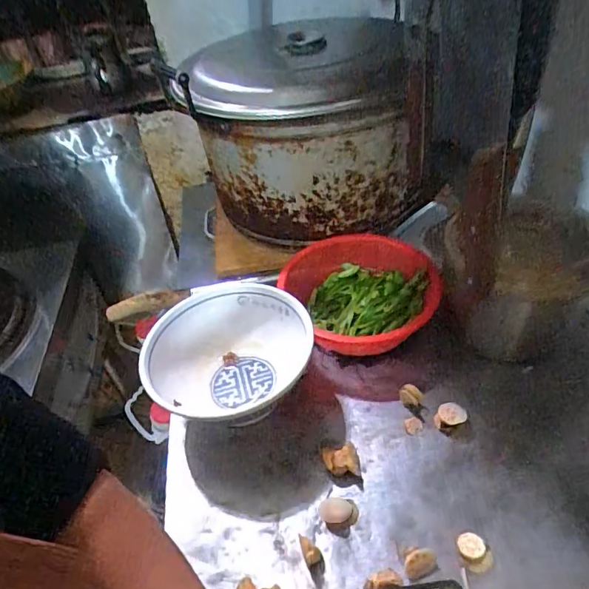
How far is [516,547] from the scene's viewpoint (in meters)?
0.441

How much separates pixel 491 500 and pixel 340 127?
464mm

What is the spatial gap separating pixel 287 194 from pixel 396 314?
24.1 centimetres

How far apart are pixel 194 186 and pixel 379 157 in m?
0.507

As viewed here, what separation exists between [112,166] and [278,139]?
591mm

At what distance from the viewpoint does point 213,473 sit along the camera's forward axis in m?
0.532

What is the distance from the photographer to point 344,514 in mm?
474

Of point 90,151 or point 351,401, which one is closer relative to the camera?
point 351,401

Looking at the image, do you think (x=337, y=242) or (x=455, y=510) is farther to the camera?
(x=337, y=242)

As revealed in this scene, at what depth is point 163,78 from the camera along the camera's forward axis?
0.691m

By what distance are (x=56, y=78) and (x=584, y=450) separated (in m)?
1.218

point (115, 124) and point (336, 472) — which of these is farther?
point (115, 124)

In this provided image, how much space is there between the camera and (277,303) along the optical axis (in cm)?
59.1

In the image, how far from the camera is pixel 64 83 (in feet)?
3.515

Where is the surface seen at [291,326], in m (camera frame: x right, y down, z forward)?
(-0.003, 0.040, 0.591)

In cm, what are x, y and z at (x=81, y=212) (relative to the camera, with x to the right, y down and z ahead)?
(-48.5, -18.6, 107.3)

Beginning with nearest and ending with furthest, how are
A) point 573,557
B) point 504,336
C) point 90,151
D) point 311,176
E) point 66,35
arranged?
point 573,557
point 504,336
point 311,176
point 66,35
point 90,151

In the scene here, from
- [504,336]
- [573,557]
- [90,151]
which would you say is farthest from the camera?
[90,151]

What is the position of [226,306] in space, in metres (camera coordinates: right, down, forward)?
(-0.089, 0.016, 0.619)

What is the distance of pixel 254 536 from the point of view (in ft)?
1.538

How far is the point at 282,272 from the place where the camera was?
27.30 inches

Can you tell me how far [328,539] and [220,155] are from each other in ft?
1.760

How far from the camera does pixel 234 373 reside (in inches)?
23.59
